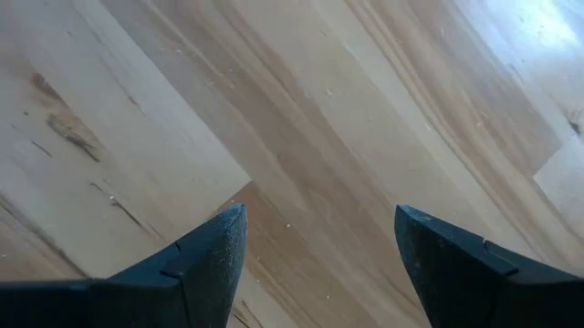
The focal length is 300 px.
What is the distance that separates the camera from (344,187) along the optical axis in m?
0.163

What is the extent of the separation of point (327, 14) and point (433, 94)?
0.078 meters

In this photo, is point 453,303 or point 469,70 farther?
point 469,70

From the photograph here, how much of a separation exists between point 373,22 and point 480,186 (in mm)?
117

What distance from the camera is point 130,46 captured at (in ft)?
0.485

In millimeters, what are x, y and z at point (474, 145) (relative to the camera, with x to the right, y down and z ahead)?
(108, -12, 178)

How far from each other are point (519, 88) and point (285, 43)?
0.150 meters

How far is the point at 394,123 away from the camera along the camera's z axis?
0.170 meters

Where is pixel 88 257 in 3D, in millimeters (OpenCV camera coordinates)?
(-100, 44, 140)

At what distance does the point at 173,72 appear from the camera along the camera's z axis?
151 mm

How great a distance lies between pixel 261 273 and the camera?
154 millimetres

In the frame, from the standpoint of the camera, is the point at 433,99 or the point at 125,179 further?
the point at 433,99

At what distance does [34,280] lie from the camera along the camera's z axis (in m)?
0.140

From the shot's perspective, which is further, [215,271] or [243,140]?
[243,140]

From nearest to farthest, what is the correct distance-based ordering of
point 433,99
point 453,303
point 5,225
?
point 453,303 → point 5,225 → point 433,99

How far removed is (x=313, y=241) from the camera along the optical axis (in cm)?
15.9

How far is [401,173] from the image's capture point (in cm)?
16.9

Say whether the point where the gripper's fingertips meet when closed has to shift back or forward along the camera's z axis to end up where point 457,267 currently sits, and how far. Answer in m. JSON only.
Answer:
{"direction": "back", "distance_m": 0.037}

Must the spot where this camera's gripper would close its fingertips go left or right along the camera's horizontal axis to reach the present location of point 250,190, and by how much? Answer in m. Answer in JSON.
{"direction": "left", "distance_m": 0.034}

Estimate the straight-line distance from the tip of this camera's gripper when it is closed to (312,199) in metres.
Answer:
0.051

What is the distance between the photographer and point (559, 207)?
186 millimetres

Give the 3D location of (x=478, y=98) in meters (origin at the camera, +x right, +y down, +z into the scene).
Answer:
(0.112, -0.041, 0.180)

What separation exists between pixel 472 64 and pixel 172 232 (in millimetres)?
198

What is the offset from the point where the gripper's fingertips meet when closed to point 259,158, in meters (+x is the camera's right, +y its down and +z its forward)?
(-0.030, -0.022, 0.047)

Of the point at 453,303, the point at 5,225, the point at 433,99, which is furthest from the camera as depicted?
the point at 433,99

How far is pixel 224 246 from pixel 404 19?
165 mm
